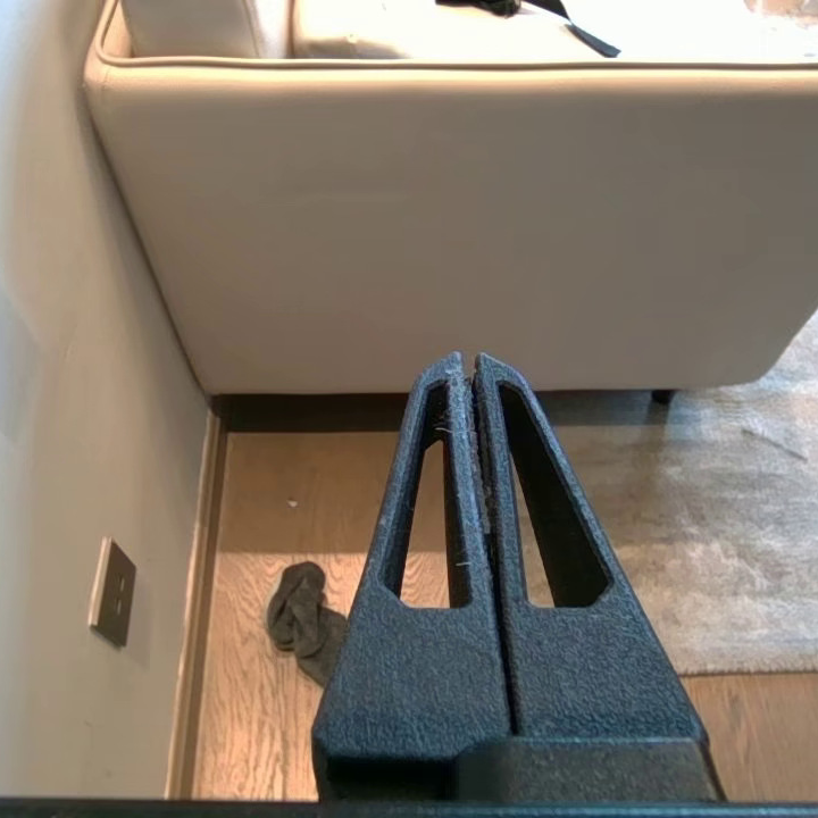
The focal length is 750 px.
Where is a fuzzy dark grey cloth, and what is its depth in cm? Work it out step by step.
Position in the image: (306, 626)
Opposite edges: (273, 642), (335, 611)
Apparent size = √((335 − 273)² + (642 − 611)²) = 69 px
True size ≈ 10.1 cm
Distance from the camera = focal length × true size ÷ apparent size = 750 × 10.1 ÷ 69 = 109.8 cm
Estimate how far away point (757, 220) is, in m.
0.81
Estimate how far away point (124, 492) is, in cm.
76.1
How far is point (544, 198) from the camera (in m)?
0.77
